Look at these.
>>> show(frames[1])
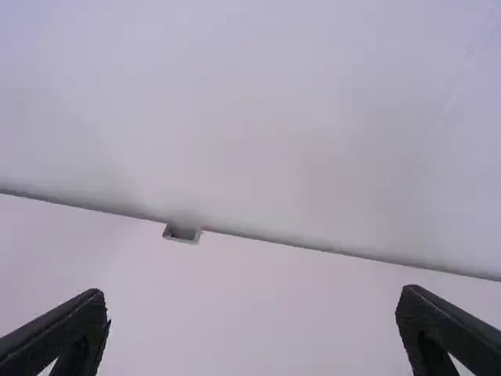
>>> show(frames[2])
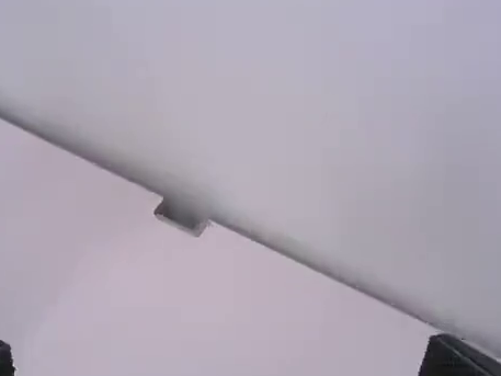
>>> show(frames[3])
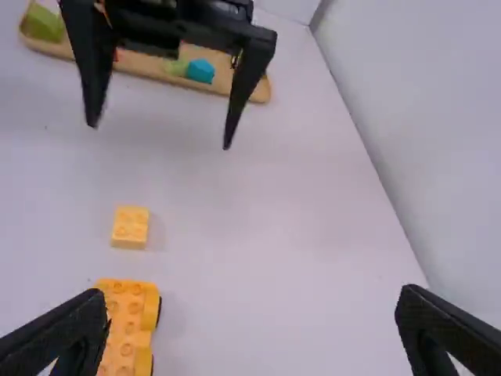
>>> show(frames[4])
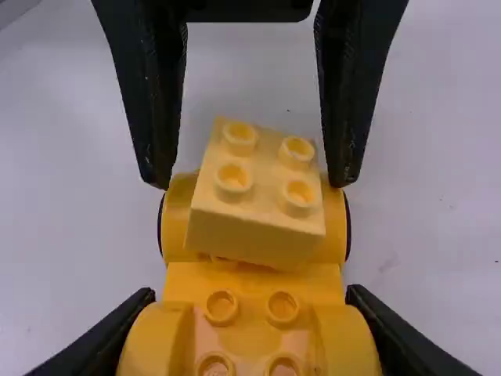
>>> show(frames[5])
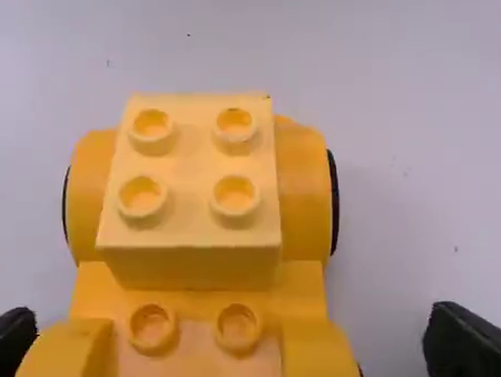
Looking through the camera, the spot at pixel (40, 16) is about 17 centimeters away.
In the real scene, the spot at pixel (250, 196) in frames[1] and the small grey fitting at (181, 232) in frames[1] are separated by 16 centimeters, point to point.
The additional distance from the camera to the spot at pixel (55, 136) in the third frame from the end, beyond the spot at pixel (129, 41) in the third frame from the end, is 11 centimeters.
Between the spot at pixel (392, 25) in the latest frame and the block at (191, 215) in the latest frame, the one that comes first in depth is the block at (191, 215) in the latest frame.
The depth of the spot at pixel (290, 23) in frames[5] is 17 centimeters.
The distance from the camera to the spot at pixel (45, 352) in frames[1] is 7 centimeters.
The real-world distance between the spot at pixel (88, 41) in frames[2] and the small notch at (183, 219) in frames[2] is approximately 23 centimeters.
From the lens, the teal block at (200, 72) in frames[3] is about 47 centimeters away.
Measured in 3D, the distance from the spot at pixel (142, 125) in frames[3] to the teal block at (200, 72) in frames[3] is 14 centimeters.
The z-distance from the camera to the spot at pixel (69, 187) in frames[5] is 9 centimeters.
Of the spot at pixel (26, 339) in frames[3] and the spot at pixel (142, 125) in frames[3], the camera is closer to the spot at pixel (26, 339) in frames[3].
